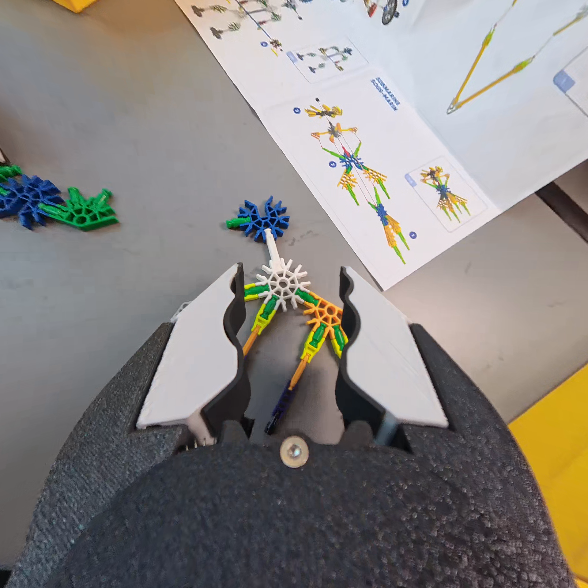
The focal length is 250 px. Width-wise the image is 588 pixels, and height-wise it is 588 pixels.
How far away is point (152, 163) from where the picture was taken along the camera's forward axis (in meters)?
0.186

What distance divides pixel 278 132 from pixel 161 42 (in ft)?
0.442

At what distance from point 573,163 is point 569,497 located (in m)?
0.222

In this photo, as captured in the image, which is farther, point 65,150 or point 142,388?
point 65,150

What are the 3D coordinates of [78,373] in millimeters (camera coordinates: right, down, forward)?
(-125, 46, 143)

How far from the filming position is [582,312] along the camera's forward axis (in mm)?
209

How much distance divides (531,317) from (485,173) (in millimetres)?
131

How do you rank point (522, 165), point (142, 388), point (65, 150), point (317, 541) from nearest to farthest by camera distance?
point (317, 541), point (142, 388), point (65, 150), point (522, 165)

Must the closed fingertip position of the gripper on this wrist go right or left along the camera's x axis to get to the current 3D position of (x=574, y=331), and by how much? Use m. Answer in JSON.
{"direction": "right", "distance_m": 0.231}

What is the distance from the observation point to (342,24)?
0.260 meters

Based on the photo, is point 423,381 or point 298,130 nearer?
point 423,381

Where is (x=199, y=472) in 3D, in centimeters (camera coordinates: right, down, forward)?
(-1.9, 3.5, 4.9)

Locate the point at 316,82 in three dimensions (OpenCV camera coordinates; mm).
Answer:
(22, -201, 234)

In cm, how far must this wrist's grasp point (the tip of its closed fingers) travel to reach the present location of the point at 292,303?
2.7

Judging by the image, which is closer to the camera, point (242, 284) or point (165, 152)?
point (242, 284)

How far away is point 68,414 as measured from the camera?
0.448 ft

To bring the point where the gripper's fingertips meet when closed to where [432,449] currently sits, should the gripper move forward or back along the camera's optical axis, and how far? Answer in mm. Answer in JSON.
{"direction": "back", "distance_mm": 97}

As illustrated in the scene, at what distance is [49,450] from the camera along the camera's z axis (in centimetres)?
13.1

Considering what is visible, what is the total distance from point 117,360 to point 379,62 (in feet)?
1.152

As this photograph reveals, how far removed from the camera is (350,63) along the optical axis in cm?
24.8

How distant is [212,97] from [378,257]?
0.642ft

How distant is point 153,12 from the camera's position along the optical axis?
0.745ft

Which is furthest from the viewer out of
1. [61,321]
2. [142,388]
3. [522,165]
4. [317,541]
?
[522,165]

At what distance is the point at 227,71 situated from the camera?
0.728 ft

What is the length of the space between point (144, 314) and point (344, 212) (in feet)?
0.537

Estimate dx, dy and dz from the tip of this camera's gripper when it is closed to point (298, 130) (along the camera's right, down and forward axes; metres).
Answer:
(0.004, -0.129, 0.064)

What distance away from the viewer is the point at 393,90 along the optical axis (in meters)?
0.246
